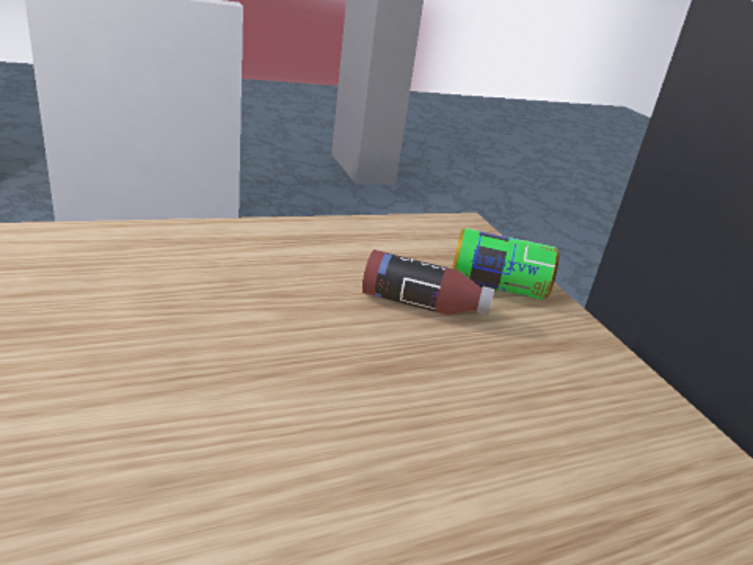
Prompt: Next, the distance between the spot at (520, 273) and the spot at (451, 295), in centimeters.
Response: 10.8

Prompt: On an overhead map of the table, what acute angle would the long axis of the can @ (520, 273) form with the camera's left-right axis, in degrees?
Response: 12

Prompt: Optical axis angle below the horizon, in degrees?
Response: 30

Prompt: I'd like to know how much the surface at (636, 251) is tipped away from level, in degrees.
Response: 90

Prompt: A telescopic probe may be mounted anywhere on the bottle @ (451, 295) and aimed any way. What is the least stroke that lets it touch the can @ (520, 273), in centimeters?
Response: 2.8

